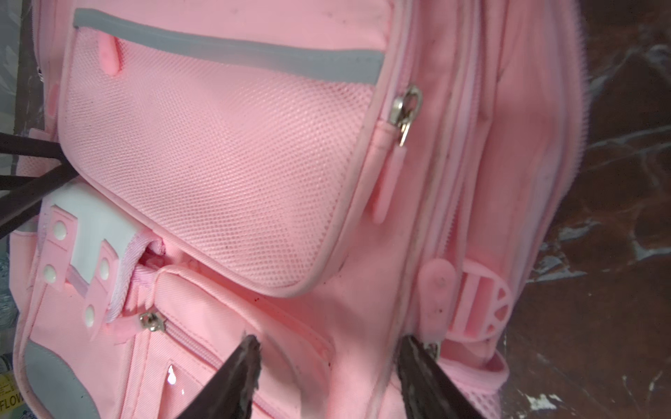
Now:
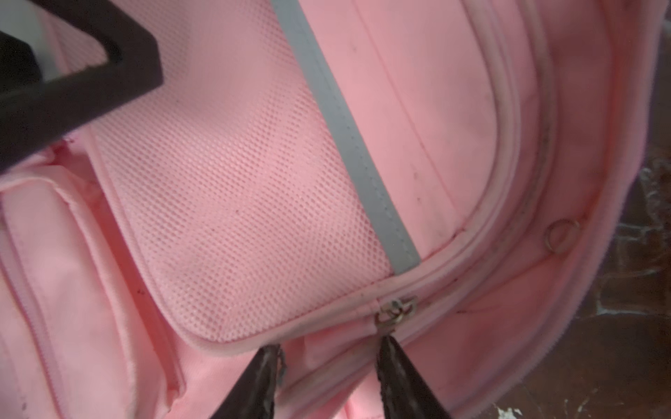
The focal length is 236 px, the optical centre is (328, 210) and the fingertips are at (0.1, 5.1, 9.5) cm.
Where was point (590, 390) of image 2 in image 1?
[661, 361]
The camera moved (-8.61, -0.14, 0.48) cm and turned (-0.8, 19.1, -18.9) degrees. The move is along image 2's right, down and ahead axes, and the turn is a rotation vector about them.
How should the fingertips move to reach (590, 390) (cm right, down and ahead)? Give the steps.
Same point in image 1: (661, 361)
Lens distortion: small
Corrected for the turn = (661, 361) rotated by (0.8, -19.1, 18.9) degrees = (454, 379)
Shift in x = 454 - 590 = -136 px
Pixels from centre = 454 - 328 = 126 px
Depth = (focal length * move right - pixels from centre * move ahead) / shift = (236 * (-8.61) - 126 * 0.48) / (-136) = (-2031.96 - 60.48) / (-136) = -2092.44 / (-136) = 15.4 cm
Right of the camera ~ 17.2 cm
Down from the camera ~ 11.0 cm
From the fingertips = (right, down, depth) - fingertips = (17.2, 11.0, 15.4) - (0.1, 5.1, 9.5) = (17.1, 5.9, 5.9) cm
Between the fingers? no
